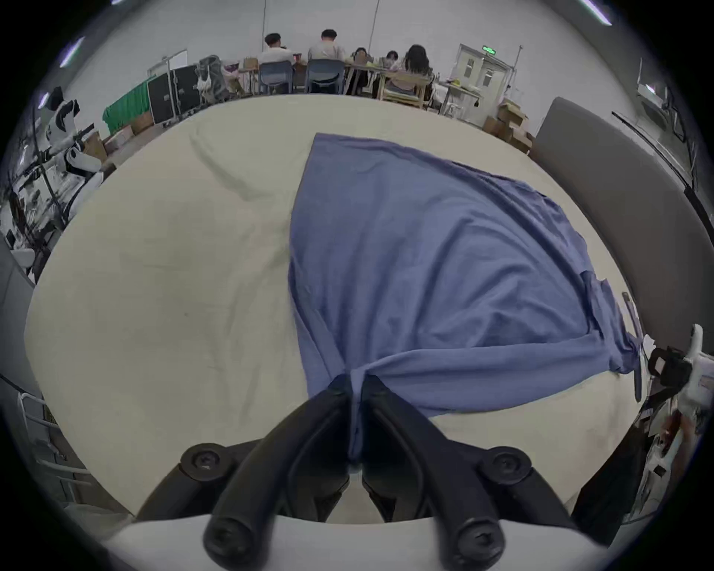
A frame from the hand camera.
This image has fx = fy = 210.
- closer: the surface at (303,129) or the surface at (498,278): the surface at (498,278)
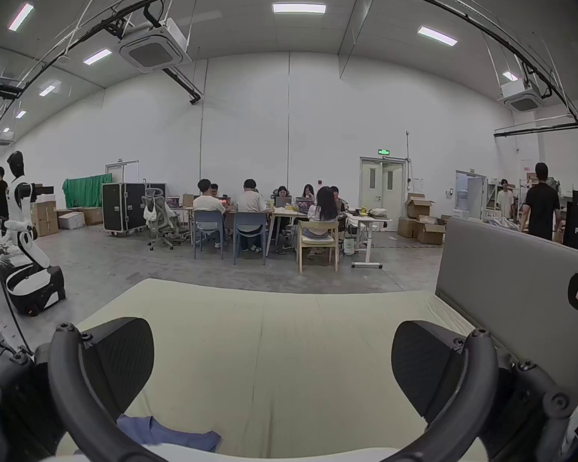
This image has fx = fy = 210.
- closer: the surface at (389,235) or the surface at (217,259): the surface at (217,259)
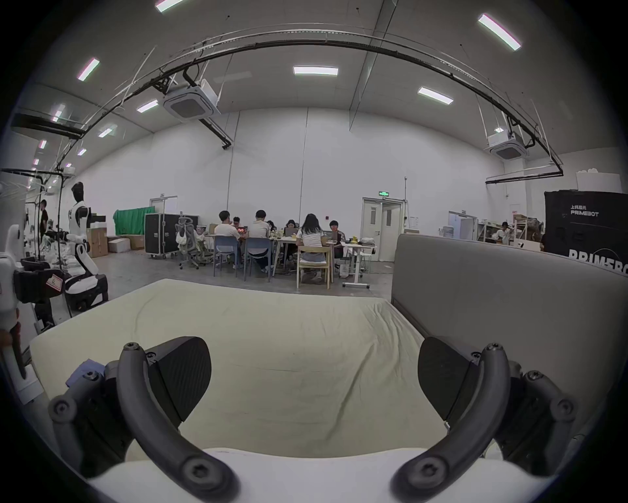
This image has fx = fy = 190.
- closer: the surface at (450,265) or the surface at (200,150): the surface at (450,265)
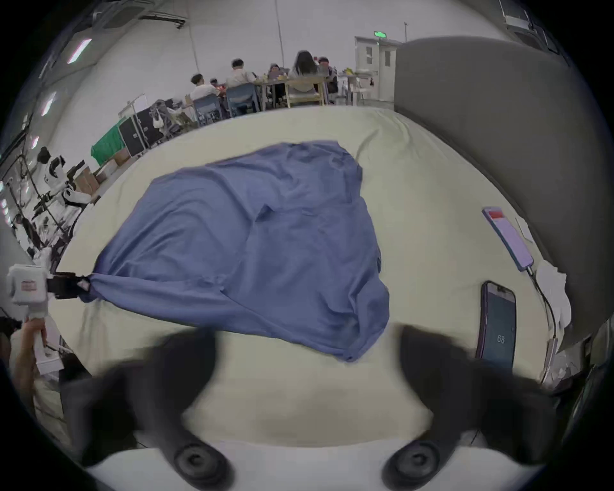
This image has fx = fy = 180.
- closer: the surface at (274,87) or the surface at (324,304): the surface at (324,304)
